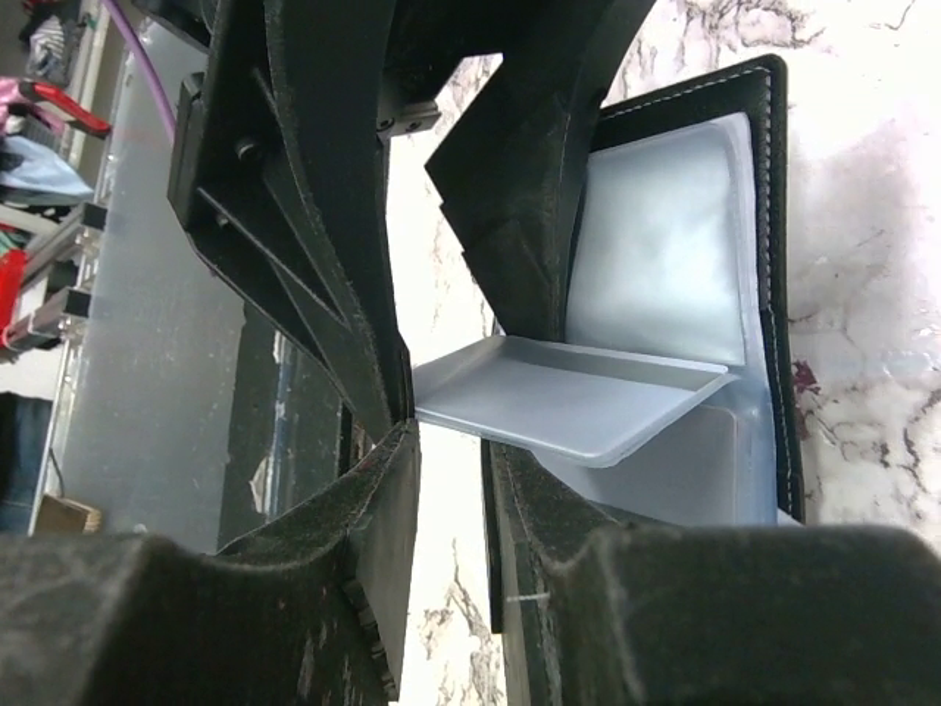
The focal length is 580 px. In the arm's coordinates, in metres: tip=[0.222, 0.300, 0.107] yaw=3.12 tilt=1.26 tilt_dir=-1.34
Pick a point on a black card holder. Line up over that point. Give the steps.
Black card holder: pixel (753, 87)
Where the gripper would land: (452, 432)
Offset right in the picture ≈ 0.081 m
Offset up in the picture ≈ 0.070 m
Picture right, in the arm's axes = (cos(yaw), sin(yaw)) = (cos(3.12), sin(3.12)) = (-1.000, 0.022)
Picture up, in the arm's axes = (-sin(yaw), cos(yaw)) = (-0.022, -1.000)
Move = offset right × picture right + offset up × picture up = 0.081 × (-1.000, 0.022) + 0.070 × (-0.022, -1.000) = (-0.083, -0.068) m
Target = tip + move = (0.222, 0.300) + (-0.083, -0.068) = (0.139, 0.232) m
Length of the move = √((-0.083)² + (-0.068)²) = 0.107 m
Lined up to begin with (within 0.02 m)? 0.107 ≥ 0.02, so no
